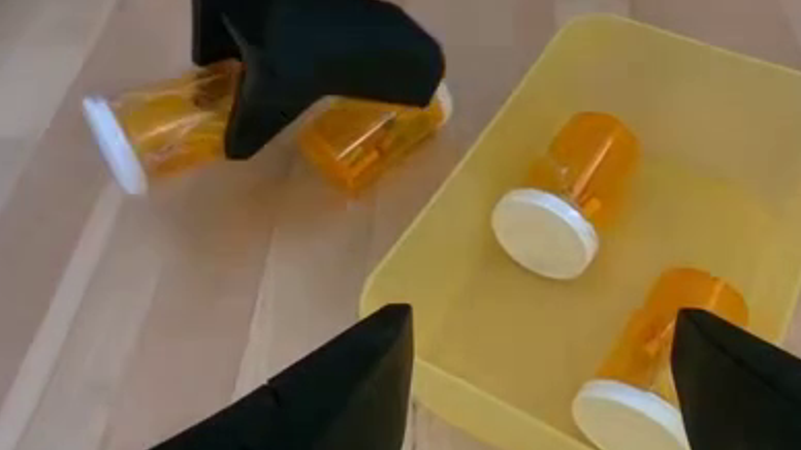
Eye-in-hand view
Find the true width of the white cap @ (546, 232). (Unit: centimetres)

4.5 cm

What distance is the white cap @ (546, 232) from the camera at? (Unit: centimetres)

27.6 cm

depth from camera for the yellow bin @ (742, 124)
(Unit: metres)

0.303 m

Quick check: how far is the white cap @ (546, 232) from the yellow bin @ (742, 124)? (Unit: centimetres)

10.7 cm

